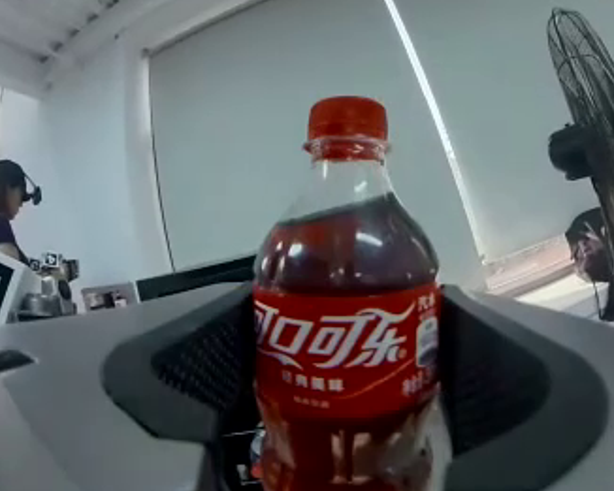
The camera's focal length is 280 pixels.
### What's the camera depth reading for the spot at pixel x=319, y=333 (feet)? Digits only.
0.3

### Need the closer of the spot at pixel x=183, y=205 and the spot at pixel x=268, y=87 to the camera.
spot at pixel x=268, y=87

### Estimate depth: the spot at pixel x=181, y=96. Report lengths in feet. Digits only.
5.6

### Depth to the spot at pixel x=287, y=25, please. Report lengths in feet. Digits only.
4.6

